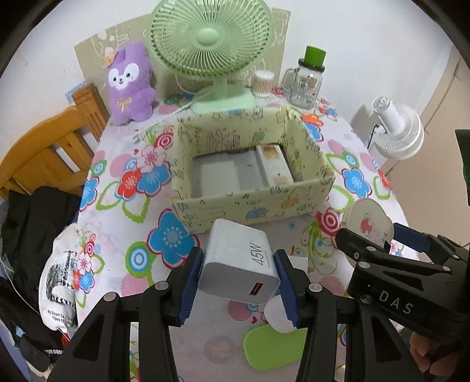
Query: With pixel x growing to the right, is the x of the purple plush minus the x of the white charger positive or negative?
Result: Negative.
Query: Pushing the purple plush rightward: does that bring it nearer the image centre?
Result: Yes.
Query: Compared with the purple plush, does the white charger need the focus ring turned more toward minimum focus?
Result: Yes.
